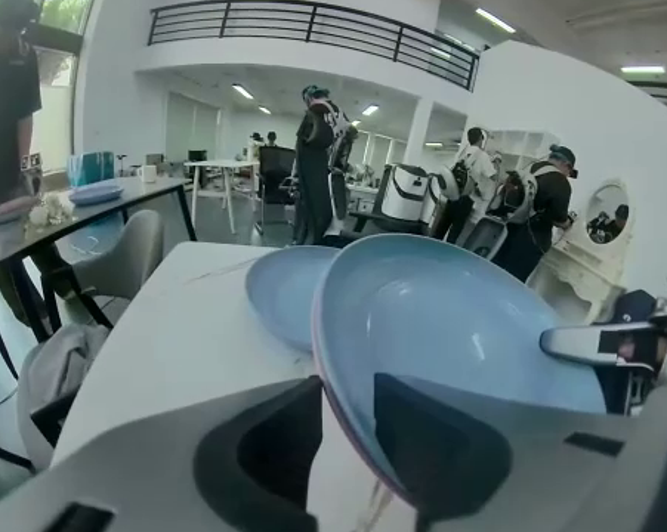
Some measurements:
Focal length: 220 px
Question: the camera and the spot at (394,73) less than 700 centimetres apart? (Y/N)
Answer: Y.

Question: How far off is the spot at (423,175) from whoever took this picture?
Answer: 309.8 centimetres.

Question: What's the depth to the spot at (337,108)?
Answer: 169.8 centimetres.

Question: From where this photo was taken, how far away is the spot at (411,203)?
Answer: 326.6 centimetres.

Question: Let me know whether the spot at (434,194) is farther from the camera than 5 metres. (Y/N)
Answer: N.

